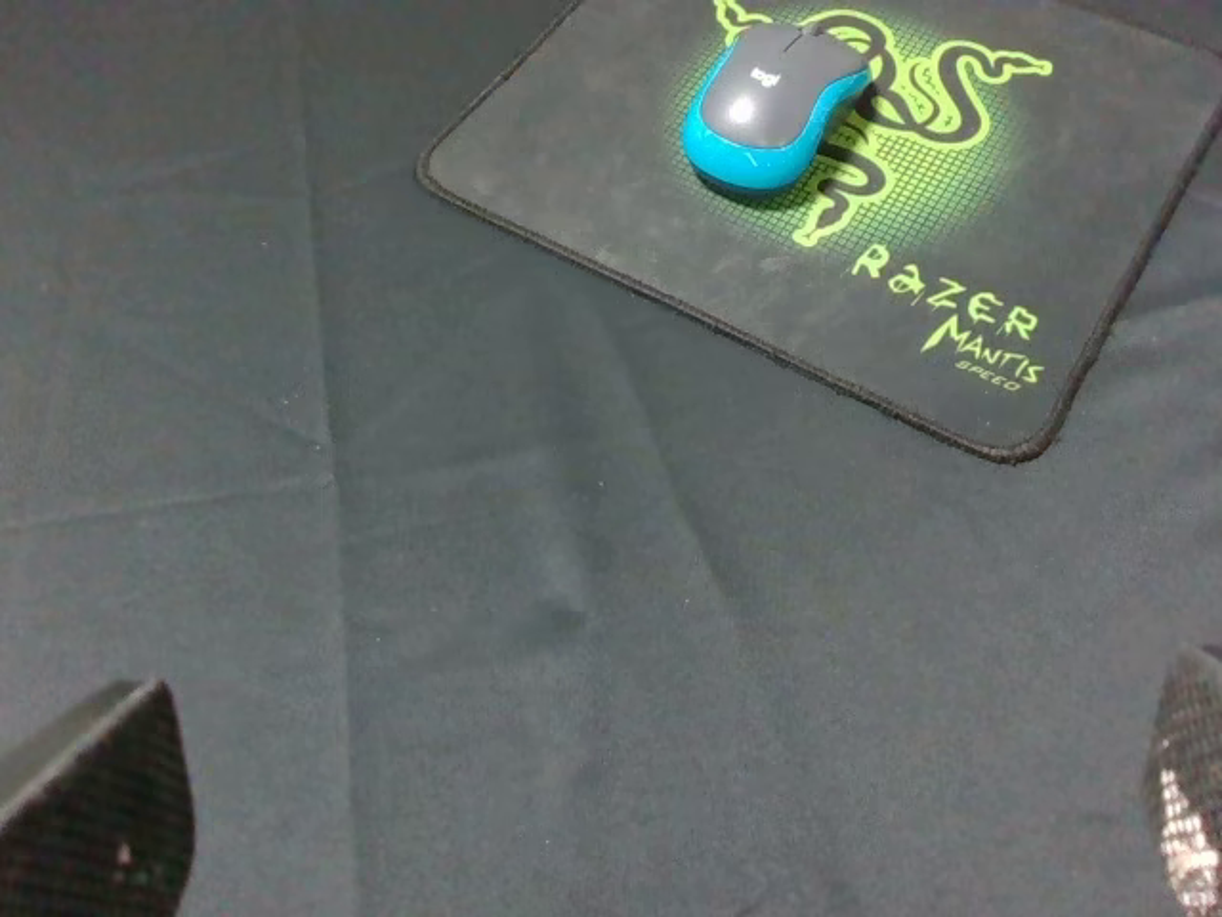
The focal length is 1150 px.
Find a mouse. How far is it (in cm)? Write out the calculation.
Location: (766, 106)
Edges: (713, 67), (820, 144)
Span in pixels = √((820 - 713)² + (144 - 67)²) = 132 px
Physical span ≈ 5.1 cm
Distance = focal length × physical span / span in pixels = 1150 × 5.1 / 132 = 44.4 cm
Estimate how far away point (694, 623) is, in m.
0.37
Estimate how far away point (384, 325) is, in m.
0.43
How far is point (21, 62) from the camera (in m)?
0.51
